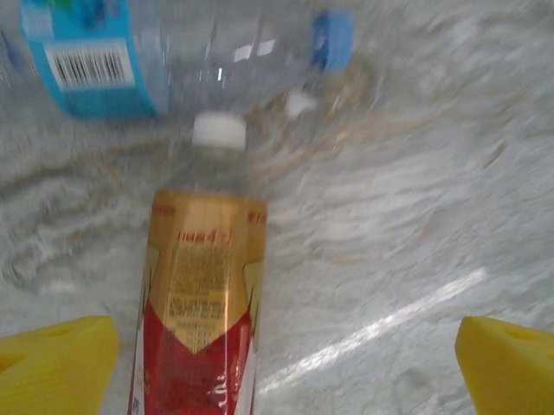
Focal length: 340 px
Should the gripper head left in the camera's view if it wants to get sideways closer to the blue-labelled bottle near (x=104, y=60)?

yes

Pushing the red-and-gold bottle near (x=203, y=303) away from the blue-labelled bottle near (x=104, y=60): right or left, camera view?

right

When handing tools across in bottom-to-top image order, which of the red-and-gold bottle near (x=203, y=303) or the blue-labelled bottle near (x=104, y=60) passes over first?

the red-and-gold bottle

